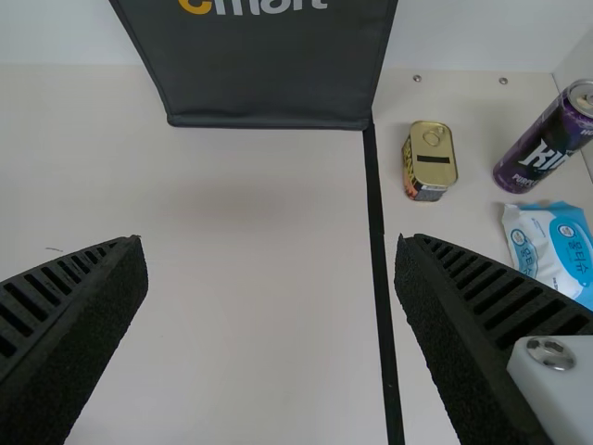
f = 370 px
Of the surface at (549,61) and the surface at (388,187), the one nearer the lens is the surface at (388,187).
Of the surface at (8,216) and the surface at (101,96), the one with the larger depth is the surface at (101,96).
